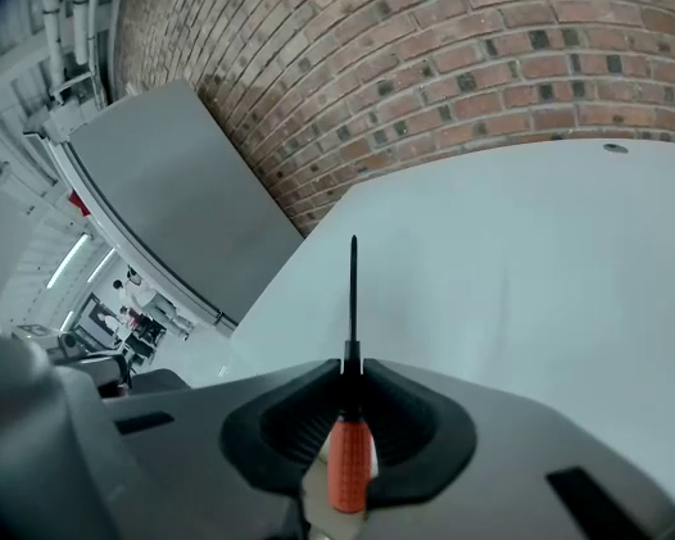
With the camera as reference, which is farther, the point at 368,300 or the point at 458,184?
the point at 458,184

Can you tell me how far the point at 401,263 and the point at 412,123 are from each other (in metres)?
0.411

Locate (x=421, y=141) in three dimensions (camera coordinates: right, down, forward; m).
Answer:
(0.222, -0.347, 0.433)

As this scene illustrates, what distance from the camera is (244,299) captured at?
722mm

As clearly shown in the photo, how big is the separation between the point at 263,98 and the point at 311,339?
0.766 m

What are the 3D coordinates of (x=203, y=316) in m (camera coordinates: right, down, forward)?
(-0.465, 0.161, 0.598)

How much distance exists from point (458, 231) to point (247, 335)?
414 millimetres

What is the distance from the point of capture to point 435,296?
0.670 ft

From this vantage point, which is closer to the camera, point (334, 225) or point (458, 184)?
point (458, 184)

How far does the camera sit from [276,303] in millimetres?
379

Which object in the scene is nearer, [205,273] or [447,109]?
[447,109]

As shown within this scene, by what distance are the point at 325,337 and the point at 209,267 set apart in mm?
583

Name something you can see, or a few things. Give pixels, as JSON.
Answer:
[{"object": "thin black shaft", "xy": [352, 295]}, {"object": "orange handle", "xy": [349, 462]}]

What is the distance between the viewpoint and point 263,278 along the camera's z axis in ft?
2.583

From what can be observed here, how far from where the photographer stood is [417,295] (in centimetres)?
21.9

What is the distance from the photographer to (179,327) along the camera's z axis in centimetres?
252.4

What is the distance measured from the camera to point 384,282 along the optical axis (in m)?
0.264

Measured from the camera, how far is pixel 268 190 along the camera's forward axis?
2.923ft
